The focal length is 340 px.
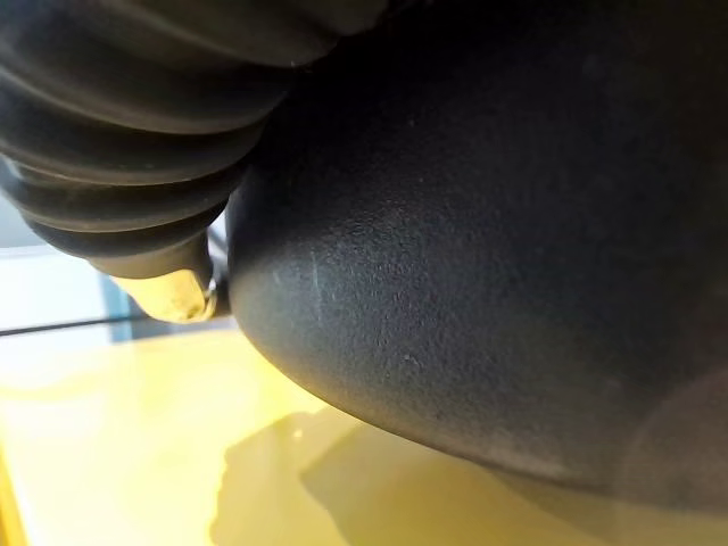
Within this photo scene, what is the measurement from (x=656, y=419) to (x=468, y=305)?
2.9 cm

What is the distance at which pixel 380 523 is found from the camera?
2.82 inches

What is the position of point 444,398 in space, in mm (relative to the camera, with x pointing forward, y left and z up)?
(60, -15, -19)

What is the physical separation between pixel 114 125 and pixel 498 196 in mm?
52

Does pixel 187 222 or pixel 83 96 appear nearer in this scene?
pixel 83 96

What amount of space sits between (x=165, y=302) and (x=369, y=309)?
5.9 centimetres

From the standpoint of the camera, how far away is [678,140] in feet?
0.138

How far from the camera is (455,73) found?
0.051 meters

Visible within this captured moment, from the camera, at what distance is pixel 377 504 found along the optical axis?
7.5 centimetres

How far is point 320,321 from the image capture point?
0.068 metres

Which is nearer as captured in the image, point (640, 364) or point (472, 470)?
point (640, 364)

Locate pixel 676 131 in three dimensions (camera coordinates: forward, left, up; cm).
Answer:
(4.2, -4.0, 1.9)

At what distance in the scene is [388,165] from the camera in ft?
0.188

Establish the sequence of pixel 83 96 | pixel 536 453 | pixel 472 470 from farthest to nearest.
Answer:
pixel 472 470, pixel 536 453, pixel 83 96

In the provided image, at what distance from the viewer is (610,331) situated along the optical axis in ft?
0.156

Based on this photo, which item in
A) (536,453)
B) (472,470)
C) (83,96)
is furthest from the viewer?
(472,470)

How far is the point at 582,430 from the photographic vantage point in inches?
2.04

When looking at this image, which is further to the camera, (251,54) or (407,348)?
(407,348)

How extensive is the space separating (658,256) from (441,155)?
3.2cm

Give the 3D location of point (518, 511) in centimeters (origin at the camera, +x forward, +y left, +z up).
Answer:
(6.8, -3.2, -4.4)

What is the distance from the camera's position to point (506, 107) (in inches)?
1.94
